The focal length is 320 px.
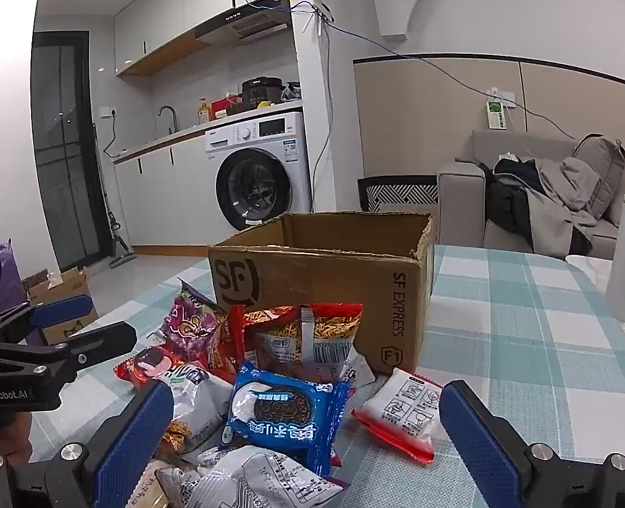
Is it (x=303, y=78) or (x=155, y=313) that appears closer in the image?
(x=155, y=313)

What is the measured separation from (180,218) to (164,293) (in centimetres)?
198.9

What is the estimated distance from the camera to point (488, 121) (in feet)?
5.61

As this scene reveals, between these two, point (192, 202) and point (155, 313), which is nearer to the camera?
point (155, 313)

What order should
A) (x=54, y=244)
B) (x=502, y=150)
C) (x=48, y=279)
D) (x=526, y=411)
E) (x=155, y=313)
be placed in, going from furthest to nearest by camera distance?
(x=54, y=244)
(x=502, y=150)
(x=48, y=279)
(x=155, y=313)
(x=526, y=411)

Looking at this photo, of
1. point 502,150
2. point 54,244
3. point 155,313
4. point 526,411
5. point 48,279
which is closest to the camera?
point 526,411

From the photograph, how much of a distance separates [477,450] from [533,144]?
81.54 inches

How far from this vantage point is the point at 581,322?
297mm

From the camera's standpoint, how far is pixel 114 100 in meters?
2.37

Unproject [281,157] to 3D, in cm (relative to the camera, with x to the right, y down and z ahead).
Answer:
(-17.0, -54.4, 175.2)

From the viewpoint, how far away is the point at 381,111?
202.7 centimetres

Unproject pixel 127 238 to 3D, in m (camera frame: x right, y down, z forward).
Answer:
(-1.743, -0.191, 2.700)

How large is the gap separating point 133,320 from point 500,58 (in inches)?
92.77

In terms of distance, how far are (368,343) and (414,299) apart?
0.201 feet

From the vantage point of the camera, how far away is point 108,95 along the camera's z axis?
90.54 inches

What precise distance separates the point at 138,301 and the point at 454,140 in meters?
2.03

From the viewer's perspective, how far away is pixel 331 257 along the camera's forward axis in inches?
10.24

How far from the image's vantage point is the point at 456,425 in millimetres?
85

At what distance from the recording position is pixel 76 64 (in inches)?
77.62

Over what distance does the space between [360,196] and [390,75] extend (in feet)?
2.92

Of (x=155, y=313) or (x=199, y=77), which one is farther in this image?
(x=199, y=77)

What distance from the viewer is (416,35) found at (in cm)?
179.0

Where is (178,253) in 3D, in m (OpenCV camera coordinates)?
(-1.075, -0.025, 2.455)
